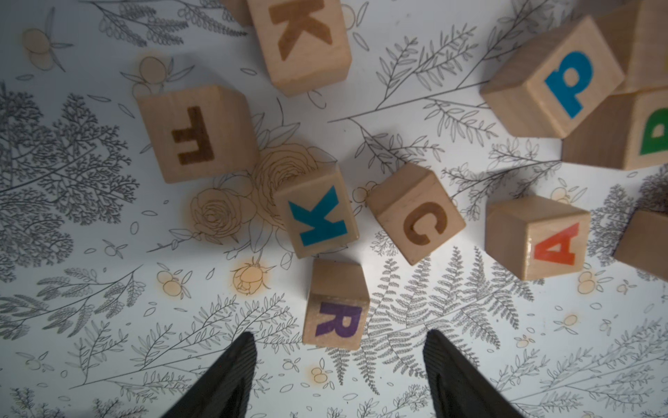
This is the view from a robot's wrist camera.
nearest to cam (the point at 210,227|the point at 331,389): point at 210,227
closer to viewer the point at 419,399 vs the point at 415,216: point at 415,216
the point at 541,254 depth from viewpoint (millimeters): 108
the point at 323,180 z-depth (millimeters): 94
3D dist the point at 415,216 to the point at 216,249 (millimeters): 108
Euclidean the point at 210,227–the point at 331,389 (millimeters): 133
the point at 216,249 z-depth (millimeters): 132
